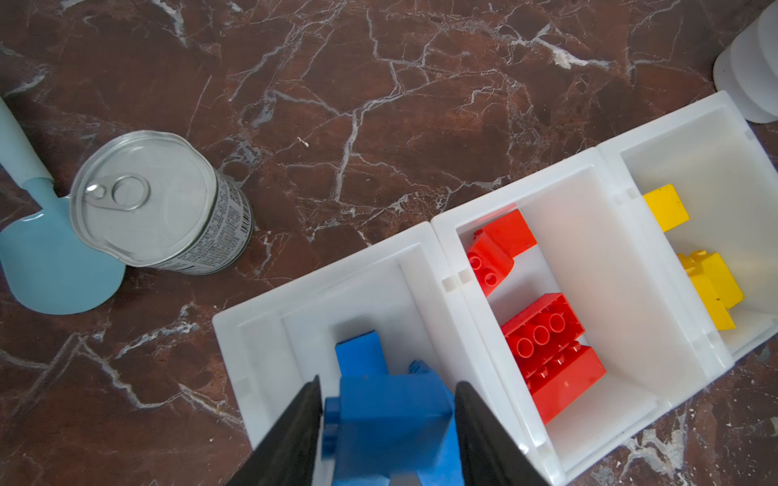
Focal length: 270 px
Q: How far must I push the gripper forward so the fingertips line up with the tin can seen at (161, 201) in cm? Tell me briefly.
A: Roughly 9.4cm.
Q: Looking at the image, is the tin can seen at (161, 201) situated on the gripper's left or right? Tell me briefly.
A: Going by the photo, left.
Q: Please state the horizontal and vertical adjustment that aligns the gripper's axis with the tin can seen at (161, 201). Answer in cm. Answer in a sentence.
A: The gripper should go 13.2cm left and 3.5cm up.
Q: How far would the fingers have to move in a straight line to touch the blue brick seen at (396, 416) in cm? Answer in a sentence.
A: The blue brick seen at (396, 416) is 1.1cm away.
